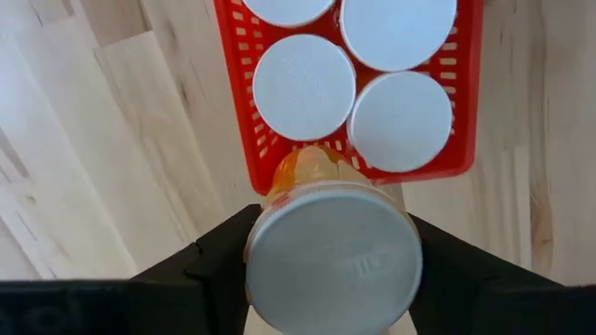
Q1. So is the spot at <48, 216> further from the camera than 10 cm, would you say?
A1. Yes

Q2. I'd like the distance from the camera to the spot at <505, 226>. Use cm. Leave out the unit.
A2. 22.4

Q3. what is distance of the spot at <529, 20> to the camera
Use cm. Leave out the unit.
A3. 17.7

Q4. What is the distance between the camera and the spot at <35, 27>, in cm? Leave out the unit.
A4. 19.0

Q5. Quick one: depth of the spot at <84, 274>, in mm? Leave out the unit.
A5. 256

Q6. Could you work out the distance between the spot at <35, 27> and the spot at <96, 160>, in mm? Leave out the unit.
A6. 91

